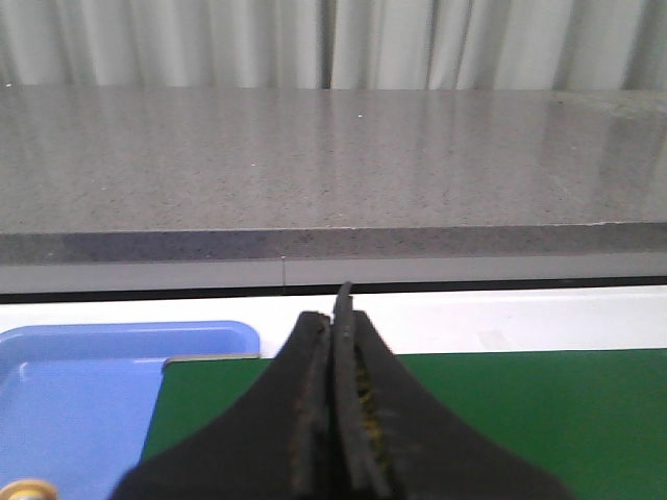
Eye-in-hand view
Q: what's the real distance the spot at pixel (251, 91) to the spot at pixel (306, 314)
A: 1.057 meters
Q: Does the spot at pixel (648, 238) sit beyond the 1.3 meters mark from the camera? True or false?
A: false
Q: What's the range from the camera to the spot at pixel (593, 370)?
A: 0.427 meters
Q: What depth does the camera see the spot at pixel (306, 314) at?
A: 0.117 meters
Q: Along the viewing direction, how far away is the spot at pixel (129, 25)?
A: 1.049 meters
